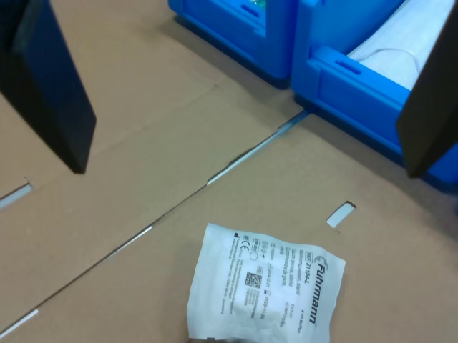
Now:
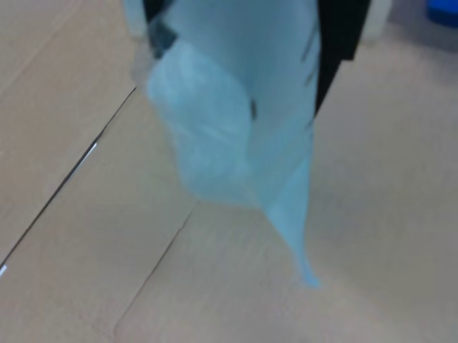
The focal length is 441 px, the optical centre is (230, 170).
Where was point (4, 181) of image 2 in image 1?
[66, 237]
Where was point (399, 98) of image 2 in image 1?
[427, 279]
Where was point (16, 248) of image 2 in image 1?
[55, 300]
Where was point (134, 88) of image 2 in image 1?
[201, 193]
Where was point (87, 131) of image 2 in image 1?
[150, 216]
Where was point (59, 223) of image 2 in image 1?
[100, 290]
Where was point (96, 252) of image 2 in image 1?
[125, 329]
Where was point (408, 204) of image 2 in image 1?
out of view
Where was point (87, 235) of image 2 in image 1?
[121, 310]
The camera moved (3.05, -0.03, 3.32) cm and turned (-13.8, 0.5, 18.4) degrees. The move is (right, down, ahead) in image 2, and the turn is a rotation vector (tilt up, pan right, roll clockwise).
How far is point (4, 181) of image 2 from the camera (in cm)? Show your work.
Match in image 1: (66, 237)
Lens distortion: small
Without the rotation = (66, 237) rotated by (13.8, -0.5, -18.4) degrees = (77, 180)
Parallax in x = 77 − 4 = 73 px
Pixels from centre = 77 − 230 = -153 px
Depth = (focal length × move right − pixels from centre × move ahead) / parallax = (441 × 3.05 − (-153) × 3.32) / 73 = (1345.05 − (-507.96)) / 73 = 1853.01 / 73 = 25.4 cm
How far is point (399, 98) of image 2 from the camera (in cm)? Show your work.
Match in image 1: (427, 279)
Lens distortion: small
Without the rotation = (427, 279) rotated by (13.8, -0.5, -18.4) degrees = (427, 107)
Parallax in x = 427 − 399 = 28 px
Pixels from centre = 427 − 230 = 197 px
Depth = (focal length × move right − pixels from centre × move ahead) / parallax = (441 × 3.05 − 197 × 3.32) / 28 = (1345.05 − 654.04) / 28 = 691.01 / 28 = 24.7 cm
